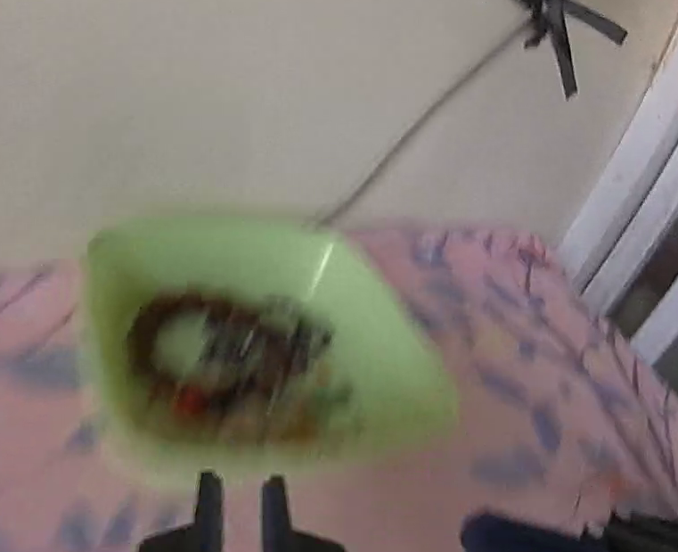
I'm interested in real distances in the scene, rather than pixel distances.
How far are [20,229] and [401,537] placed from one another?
10.63 inches

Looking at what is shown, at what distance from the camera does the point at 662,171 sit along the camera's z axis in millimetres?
578

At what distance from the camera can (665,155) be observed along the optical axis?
56.5 cm

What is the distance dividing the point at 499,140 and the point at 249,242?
25.4cm

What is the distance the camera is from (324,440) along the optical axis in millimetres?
278

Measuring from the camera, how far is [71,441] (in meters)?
0.23

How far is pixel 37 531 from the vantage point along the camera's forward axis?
18.6 centimetres

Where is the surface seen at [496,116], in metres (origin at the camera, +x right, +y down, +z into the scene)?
(0.135, -0.136, 0.440)

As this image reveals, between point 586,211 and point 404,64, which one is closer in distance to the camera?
point 404,64

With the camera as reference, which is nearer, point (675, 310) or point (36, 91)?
point (36, 91)

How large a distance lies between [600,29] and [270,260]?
0.38 metres

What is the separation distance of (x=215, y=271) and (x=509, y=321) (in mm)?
260

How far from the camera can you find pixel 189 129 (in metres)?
0.30

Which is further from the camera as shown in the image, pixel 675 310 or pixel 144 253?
pixel 675 310

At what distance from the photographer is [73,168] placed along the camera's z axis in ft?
0.91

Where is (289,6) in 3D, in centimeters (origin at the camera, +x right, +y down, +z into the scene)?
(-2.1, -15.3, 28.4)

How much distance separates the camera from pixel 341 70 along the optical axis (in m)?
0.33

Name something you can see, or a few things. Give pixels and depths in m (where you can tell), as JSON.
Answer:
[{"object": "green square tray", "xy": [400, 365], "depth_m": 0.303}, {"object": "cream wall", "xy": [53, 26], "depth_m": 0.220}, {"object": "grey cable", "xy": [413, 128]}]
